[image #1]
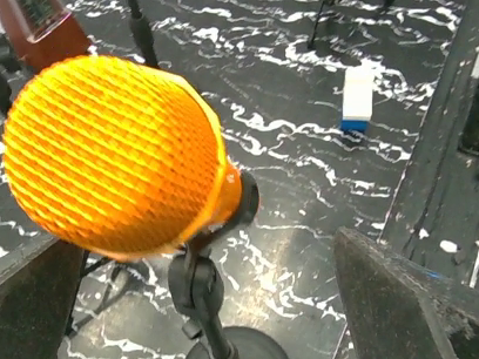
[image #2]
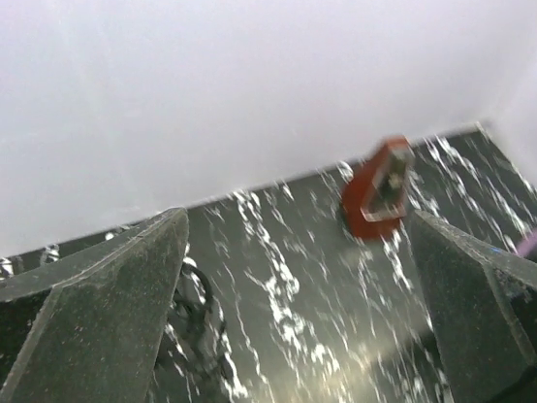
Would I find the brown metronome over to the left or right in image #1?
left

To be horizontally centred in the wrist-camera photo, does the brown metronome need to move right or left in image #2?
left

